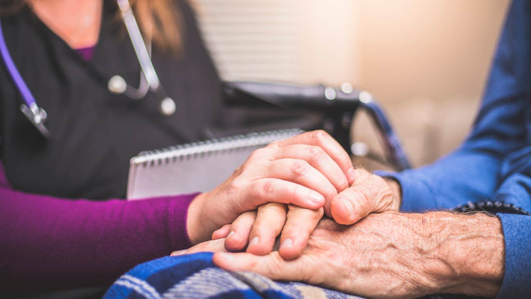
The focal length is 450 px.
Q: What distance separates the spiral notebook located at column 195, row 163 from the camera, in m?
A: Close to 0.427 metres.
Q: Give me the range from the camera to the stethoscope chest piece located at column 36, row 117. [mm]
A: 457 millimetres.
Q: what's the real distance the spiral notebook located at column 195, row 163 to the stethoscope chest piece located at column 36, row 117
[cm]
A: approx 17.7 centimetres
